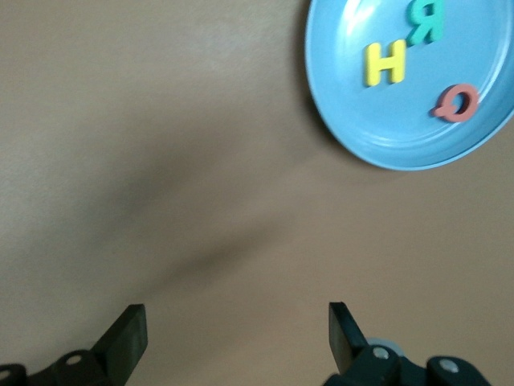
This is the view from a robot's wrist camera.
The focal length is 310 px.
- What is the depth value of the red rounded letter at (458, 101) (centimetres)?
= 26.8
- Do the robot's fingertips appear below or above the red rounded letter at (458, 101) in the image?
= Below.
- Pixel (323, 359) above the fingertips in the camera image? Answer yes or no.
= No.
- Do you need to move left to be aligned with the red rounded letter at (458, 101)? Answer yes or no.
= No.
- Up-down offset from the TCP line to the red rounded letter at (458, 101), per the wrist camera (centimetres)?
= up by 12.7
